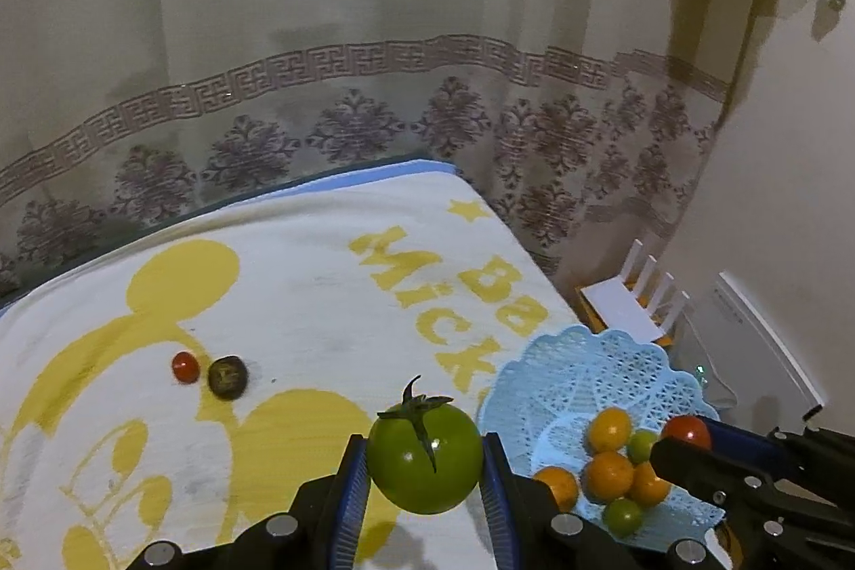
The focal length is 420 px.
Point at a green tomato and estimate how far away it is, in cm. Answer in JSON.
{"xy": [426, 484], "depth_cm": 10.5}
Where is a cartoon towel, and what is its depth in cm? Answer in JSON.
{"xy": [83, 456], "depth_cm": 29.0}
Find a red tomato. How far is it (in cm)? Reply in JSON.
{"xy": [690, 429], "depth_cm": 14.5}
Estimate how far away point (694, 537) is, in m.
0.234
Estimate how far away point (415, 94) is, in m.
0.525
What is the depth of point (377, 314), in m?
0.400
